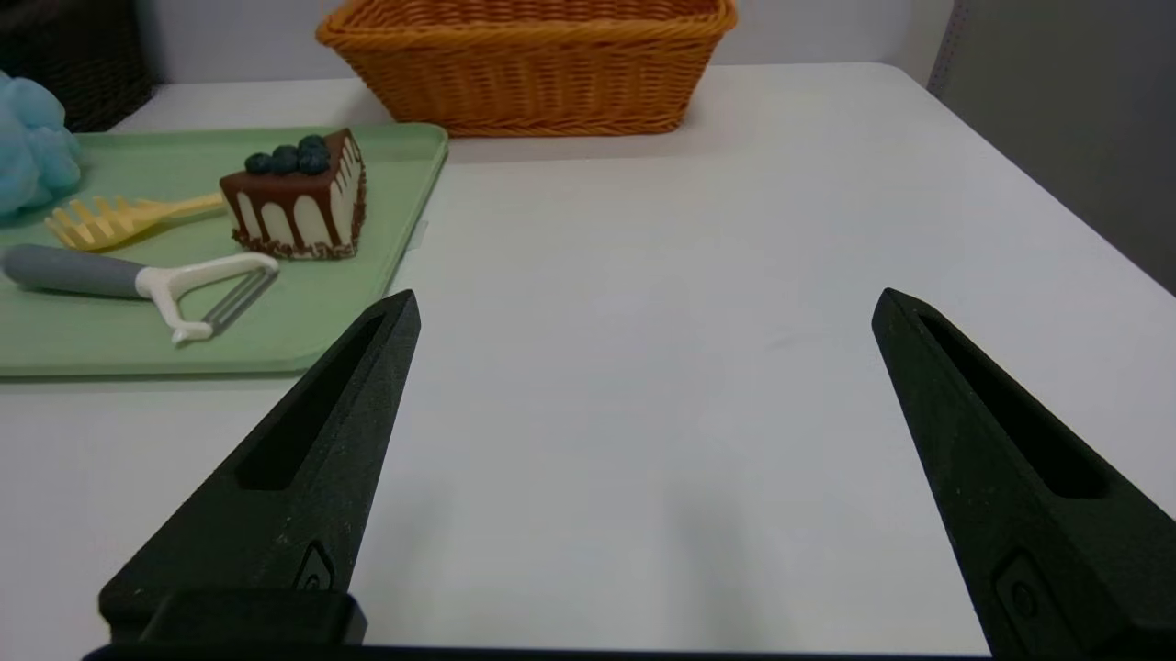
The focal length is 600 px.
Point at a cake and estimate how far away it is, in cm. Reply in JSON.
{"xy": [296, 194], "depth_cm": 31.3}
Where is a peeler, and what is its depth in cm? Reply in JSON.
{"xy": [42, 267], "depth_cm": 30.9}
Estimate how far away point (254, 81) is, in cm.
59.2
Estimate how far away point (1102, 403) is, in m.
0.243
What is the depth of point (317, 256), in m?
0.334
